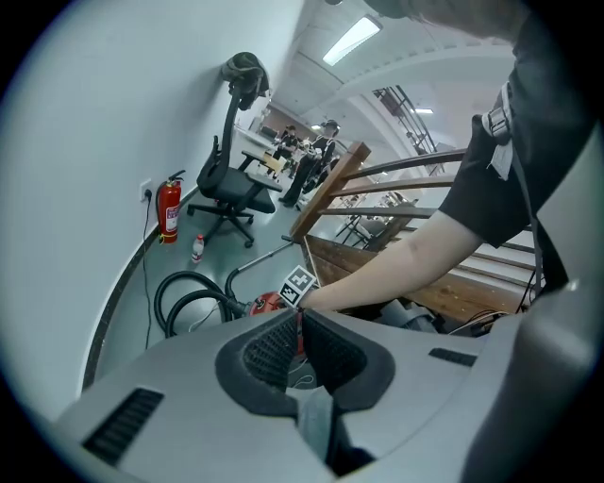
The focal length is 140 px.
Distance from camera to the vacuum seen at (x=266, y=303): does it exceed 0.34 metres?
Yes.

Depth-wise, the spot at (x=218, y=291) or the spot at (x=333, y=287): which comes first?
The spot at (x=333, y=287).

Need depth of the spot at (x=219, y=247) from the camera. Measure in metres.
1.078 metres.

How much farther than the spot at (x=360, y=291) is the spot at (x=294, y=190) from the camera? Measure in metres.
2.207 metres.

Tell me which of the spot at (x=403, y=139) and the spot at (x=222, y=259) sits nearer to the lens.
The spot at (x=222, y=259).

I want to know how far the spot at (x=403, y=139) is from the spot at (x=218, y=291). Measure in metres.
4.628 metres.

